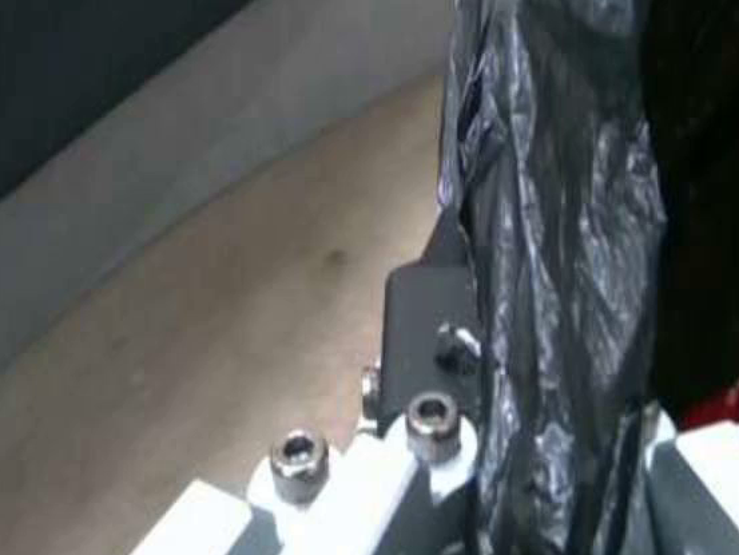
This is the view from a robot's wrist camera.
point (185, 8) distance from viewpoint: 0.481 m.
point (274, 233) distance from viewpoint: 0.642 m.
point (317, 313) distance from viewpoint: 0.581 m.
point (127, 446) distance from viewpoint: 0.553 m.
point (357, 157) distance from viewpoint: 0.668 m.
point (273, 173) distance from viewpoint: 0.682 m.
